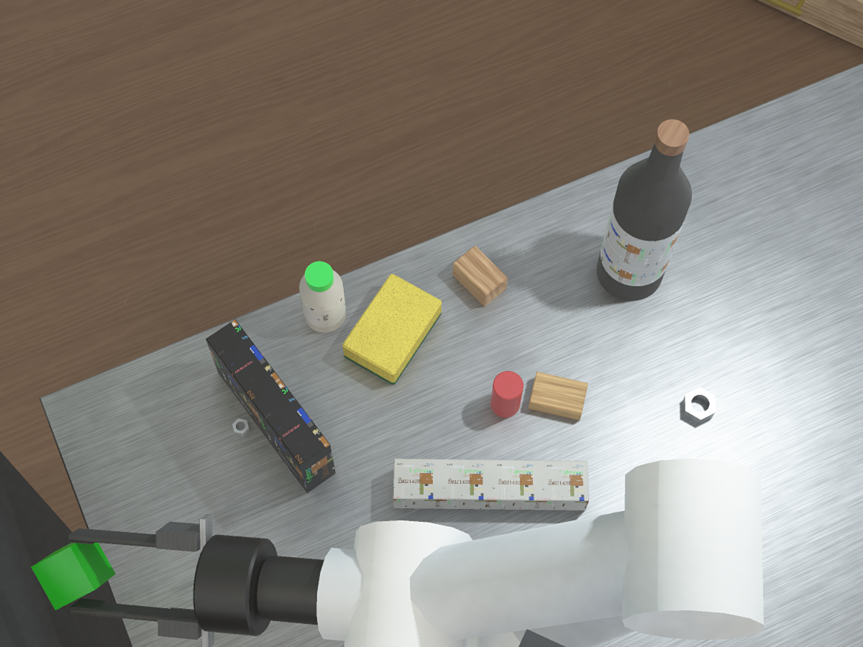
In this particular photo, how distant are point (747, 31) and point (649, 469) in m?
1.745

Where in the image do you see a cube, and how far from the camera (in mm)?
(72,572), 1227 mm

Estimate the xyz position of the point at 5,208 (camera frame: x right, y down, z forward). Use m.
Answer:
(-0.741, -0.199, 2.429)

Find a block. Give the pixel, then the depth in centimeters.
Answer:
(558, 395), 151.0 centimeters

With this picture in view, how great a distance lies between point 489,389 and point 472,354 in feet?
0.146

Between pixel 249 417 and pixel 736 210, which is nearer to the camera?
pixel 249 417

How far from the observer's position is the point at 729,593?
97.3 cm

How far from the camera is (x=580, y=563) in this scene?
3.428 feet

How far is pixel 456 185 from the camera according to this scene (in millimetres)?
2453

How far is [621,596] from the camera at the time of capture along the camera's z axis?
3.385 ft

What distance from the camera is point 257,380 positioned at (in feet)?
4.692

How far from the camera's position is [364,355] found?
1.512 metres

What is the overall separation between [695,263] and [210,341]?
1.829 feet

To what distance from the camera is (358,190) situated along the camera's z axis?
2.448 m

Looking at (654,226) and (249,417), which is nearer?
(654,226)

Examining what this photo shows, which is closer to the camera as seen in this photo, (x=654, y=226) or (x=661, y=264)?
(x=654, y=226)

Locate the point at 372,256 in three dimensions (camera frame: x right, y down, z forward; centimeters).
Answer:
(-10.2, -11.5, 239.7)

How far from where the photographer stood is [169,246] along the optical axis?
2.402m

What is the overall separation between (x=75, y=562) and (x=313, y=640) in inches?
11.80
